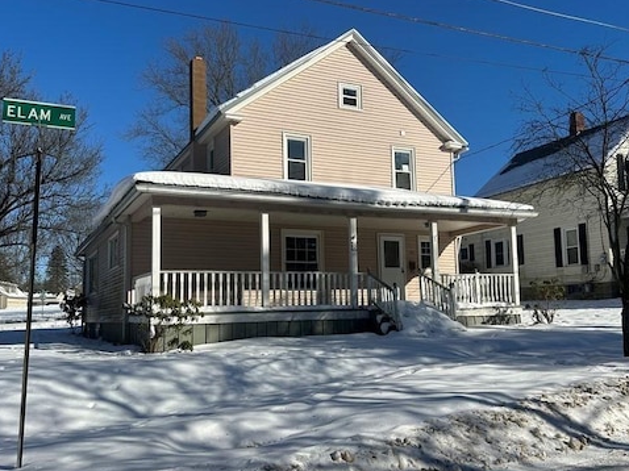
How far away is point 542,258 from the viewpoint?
27.4m

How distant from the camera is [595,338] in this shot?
39.3ft

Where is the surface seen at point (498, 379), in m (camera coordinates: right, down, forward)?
(2.39, 1.88, 7.80)

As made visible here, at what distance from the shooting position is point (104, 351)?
12.3 meters

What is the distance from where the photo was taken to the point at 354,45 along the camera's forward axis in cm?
1886

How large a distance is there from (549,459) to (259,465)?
102 inches

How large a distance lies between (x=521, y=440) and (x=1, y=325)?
3080cm

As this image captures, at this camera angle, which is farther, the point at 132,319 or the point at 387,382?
the point at 132,319

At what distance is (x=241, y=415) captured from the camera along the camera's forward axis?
251 inches

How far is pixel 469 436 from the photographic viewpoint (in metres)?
5.47

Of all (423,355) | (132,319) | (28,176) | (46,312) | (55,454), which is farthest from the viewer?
(46,312)

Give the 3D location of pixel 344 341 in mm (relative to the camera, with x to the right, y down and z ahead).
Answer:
(601, 2154, 12167)

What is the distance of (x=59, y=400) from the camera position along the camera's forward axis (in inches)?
283

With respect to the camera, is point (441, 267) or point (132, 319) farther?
point (441, 267)

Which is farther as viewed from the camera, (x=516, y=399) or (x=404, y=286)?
(x=404, y=286)

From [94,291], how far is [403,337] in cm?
1241

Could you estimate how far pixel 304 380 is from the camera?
8709 mm

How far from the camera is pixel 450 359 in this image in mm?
9945

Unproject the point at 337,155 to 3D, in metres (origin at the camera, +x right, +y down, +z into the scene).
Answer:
(0.69, -2.39, 18.10)

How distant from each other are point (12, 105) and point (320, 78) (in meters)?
14.0

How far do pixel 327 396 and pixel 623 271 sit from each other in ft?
18.5

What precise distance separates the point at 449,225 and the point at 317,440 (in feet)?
43.5

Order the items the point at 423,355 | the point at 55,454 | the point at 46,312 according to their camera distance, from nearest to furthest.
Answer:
the point at 55,454
the point at 423,355
the point at 46,312
